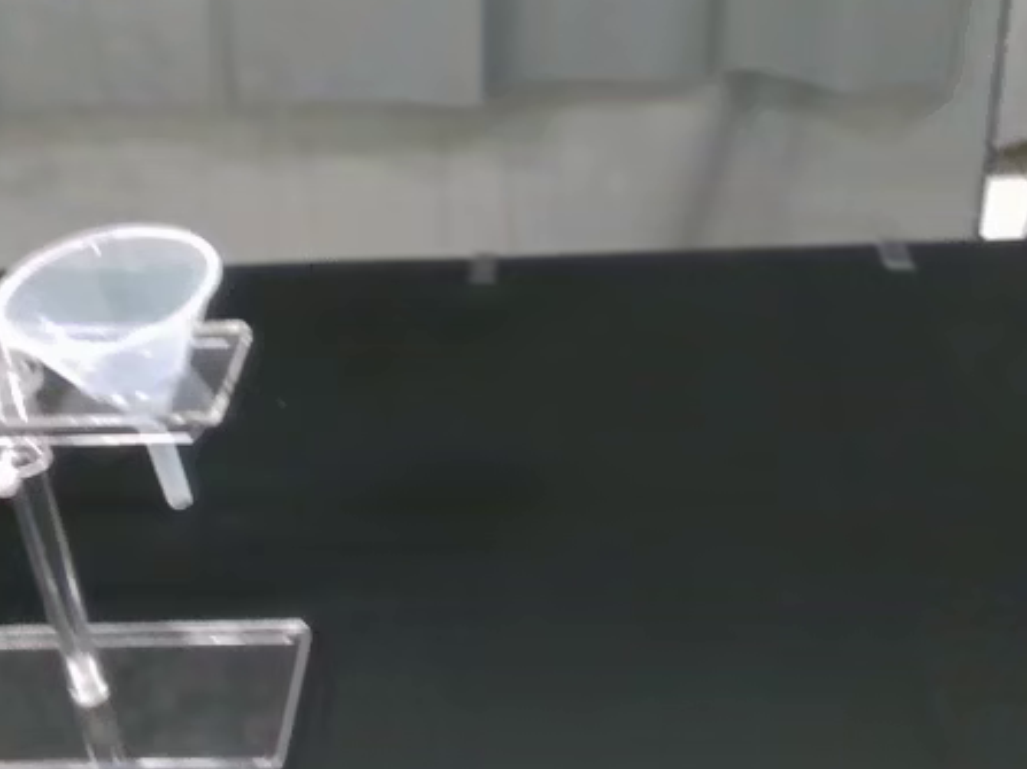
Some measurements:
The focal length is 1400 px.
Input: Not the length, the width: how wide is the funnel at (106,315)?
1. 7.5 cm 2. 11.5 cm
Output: 1.
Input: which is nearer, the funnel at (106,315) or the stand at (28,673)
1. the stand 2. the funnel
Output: 2.
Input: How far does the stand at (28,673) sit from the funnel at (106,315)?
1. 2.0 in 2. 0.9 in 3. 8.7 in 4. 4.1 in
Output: 3.
